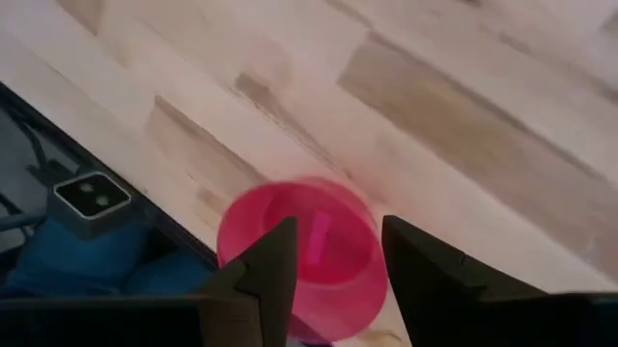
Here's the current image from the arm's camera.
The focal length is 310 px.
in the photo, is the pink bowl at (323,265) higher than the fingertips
no
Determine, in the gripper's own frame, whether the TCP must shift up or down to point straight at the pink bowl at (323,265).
down
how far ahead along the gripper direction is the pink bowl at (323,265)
approximately 116 millimetres
